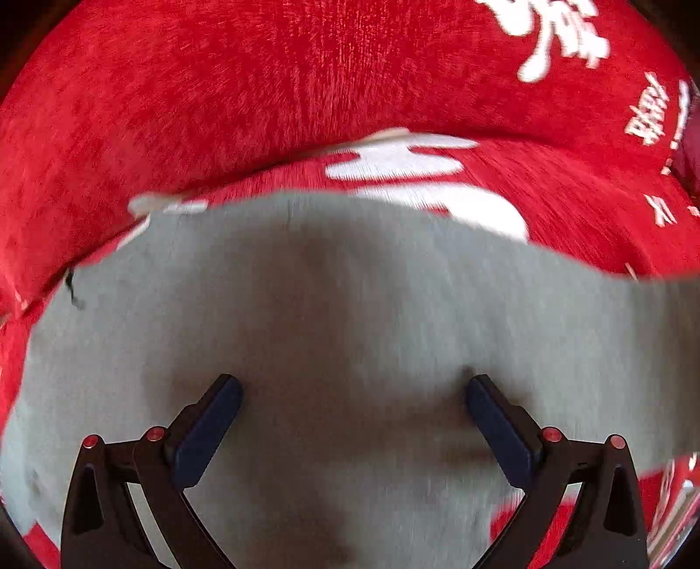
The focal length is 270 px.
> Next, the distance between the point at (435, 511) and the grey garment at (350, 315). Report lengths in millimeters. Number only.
93
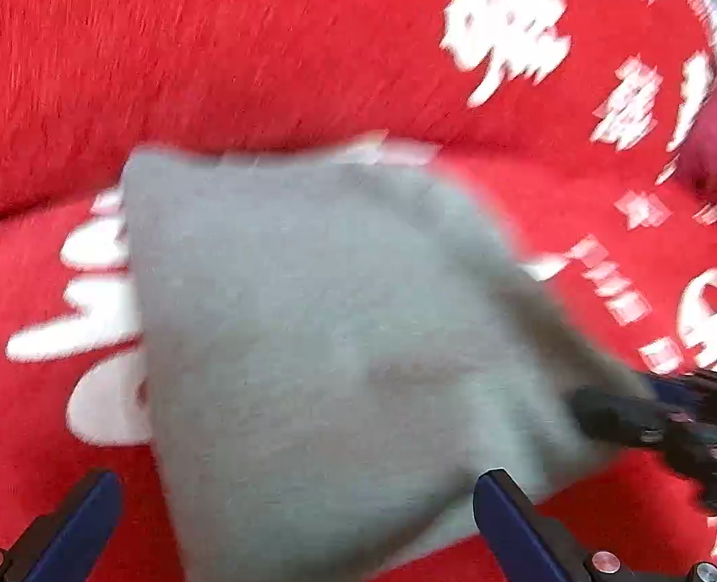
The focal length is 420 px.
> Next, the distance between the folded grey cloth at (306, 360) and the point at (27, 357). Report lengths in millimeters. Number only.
159
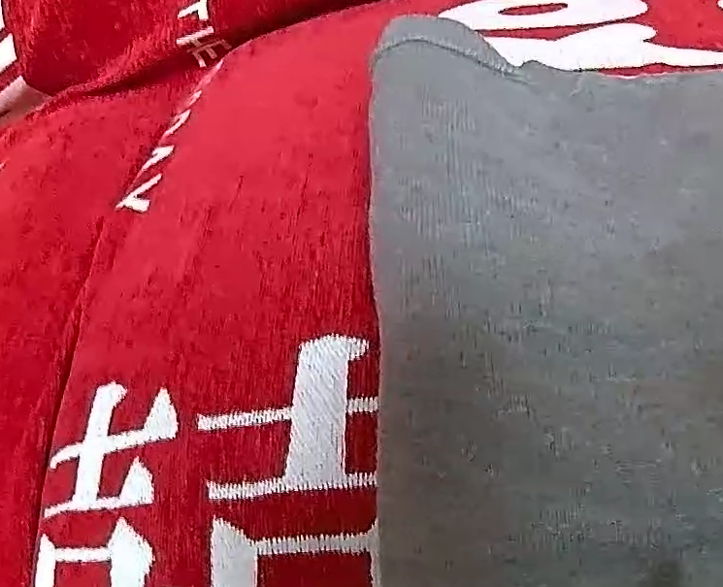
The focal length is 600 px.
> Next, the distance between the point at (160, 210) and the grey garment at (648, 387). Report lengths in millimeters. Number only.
277
